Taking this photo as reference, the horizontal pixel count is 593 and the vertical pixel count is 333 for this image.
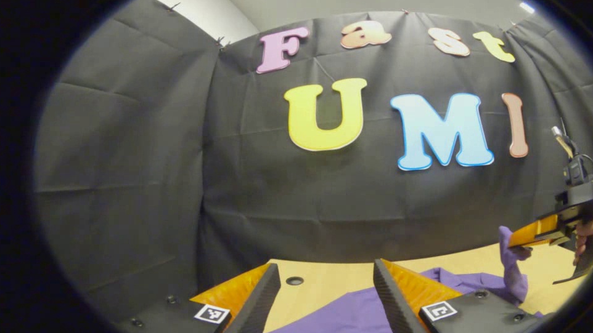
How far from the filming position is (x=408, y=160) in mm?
639

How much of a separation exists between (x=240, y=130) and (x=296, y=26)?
2.895 ft

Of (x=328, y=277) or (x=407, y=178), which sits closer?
(x=328, y=277)

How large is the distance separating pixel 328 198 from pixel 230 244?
61.9 centimetres

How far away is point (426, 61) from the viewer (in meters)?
0.648

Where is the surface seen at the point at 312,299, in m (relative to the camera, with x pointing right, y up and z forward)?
(0.029, -0.413, 0.426)

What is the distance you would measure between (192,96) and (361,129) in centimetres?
103.0

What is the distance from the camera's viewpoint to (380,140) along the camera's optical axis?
0.699 metres

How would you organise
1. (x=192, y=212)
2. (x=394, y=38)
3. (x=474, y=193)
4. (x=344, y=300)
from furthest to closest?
(x=192, y=212) → (x=394, y=38) → (x=474, y=193) → (x=344, y=300)

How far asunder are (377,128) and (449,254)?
0.642m

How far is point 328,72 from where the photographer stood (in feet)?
2.819

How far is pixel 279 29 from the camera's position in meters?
1.062

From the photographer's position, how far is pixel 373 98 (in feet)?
2.432

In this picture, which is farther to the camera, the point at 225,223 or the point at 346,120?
the point at 225,223

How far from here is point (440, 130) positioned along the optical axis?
59.1 cm

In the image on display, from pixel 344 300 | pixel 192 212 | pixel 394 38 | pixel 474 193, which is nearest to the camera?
pixel 344 300

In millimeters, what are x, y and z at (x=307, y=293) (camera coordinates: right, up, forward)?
(16, -415, 461)

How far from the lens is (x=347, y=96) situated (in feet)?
2.593

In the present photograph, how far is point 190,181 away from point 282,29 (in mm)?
1254

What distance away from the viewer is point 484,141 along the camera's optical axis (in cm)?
50.4

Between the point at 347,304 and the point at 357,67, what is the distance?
105.3cm

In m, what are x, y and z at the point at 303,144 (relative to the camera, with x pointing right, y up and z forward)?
(0.029, 0.108, 0.843)

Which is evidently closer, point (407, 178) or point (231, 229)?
point (407, 178)
